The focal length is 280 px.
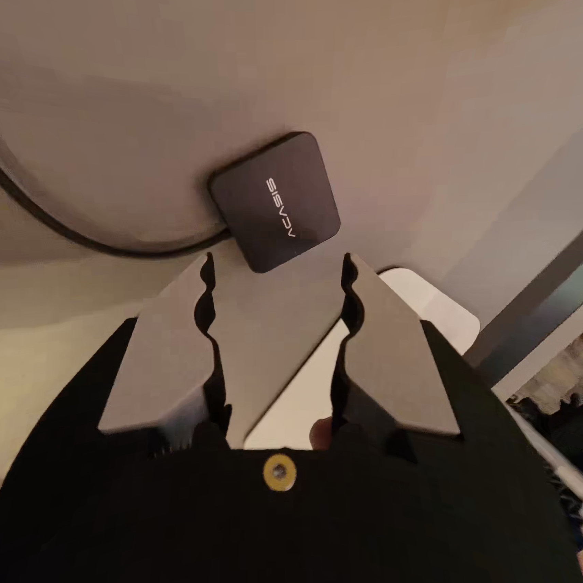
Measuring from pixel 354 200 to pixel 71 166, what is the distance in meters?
0.150

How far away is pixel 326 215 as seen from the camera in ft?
0.530

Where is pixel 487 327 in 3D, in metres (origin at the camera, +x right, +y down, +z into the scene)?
(0.204, 0.037, 0.301)

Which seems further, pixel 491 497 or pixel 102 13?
pixel 102 13

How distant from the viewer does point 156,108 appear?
0.388 feet

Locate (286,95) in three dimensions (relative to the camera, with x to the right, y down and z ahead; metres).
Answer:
(-0.003, -0.098, 0.134)

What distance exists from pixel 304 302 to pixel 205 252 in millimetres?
80

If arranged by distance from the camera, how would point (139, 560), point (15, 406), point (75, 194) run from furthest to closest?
point (15, 406) > point (75, 194) > point (139, 560)

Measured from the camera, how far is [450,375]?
7.6 centimetres

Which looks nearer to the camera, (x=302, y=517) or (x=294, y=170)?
(x=302, y=517)

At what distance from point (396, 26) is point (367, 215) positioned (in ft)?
0.311

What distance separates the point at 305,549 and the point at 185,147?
0.491 feet

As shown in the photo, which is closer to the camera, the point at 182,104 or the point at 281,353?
the point at 182,104

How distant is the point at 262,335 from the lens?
0.204 m

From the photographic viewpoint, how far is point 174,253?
0.151m

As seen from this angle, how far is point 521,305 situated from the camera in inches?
11.79

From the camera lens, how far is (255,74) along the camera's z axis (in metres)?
0.125

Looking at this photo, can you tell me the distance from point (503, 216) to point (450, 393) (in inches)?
8.64

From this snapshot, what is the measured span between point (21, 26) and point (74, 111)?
0.090ft

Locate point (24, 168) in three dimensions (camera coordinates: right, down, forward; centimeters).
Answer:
(-11.6, -5.4, 11.2)

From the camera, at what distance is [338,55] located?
0.133m

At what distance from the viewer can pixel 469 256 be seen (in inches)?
9.33

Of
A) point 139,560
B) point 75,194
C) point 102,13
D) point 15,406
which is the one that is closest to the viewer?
point 139,560
